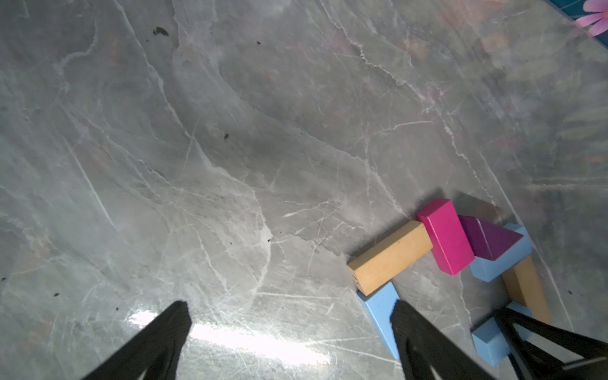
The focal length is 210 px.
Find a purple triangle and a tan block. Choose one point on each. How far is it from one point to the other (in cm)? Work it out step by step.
Purple triangle: at (490, 238), depth ≈ 18.5 cm
Tan block: at (406, 244), depth ≈ 18.5 cm
Gap in the image plane ≈ 7.4 cm
Depth gap = 18.5 - 18.5 = 0.0 cm
Total distance = sqrt(gap in the image plane^2 + depth gap^2) = sqrt(7.4^2 + 0.0^2) = 7.4 cm
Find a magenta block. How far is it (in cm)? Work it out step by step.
Location: (452, 252)
Opposite edges: (432, 243), (463, 229)
Span in the image = sqrt((463 - 432)^2 + (243 - 229)^2) = 34 px
Actual span ≈ 3.1 cm
Depth = focal length * actual span / span in the image = 210 * 3.1 / 34 = 19.1 cm
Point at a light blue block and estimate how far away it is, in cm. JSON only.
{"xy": [378, 302], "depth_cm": 17.9}
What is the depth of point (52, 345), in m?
0.144
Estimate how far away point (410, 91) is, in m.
0.199
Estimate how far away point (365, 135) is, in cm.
19.0
